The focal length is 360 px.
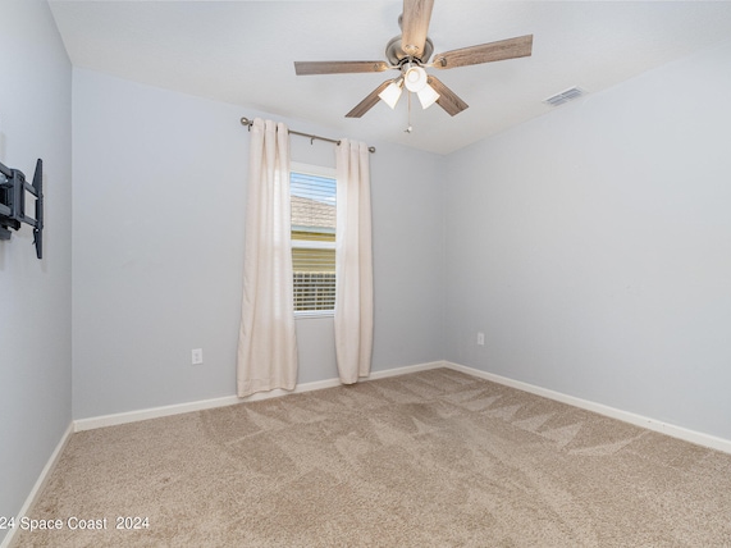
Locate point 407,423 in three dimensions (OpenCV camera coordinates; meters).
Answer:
(0.30, 1.06, 2.52)

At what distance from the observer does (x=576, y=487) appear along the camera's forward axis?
1.72 meters

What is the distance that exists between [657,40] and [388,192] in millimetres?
2309

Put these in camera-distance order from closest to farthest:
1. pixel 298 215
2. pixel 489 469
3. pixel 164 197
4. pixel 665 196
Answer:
pixel 489 469 → pixel 665 196 → pixel 164 197 → pixel 298 215

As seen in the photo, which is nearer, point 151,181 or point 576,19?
point 576,19

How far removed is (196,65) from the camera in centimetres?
245

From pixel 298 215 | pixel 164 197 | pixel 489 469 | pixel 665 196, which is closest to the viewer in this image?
pixel 489 469

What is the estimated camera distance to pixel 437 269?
407 centimetres

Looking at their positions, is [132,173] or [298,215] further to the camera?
[298,215]

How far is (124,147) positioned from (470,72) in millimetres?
2499

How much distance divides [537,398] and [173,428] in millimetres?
2811

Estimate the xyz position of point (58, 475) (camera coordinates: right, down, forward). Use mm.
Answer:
(-1595, 1050, 1910)

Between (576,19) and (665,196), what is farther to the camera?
(665,196)

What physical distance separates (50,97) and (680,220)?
3.81 metres

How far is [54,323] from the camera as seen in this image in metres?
2.06

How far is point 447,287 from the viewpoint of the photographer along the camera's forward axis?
160 inches

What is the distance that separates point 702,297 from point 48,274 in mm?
3804

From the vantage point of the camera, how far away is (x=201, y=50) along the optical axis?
2.29 metres

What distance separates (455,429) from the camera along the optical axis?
2.41 m

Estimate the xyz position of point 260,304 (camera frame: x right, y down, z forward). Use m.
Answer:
(-0.86, 0.25, 2.98)

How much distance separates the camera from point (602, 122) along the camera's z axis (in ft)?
8.67

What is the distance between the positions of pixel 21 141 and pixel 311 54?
1578 millimetres

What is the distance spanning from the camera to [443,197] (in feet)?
13.5
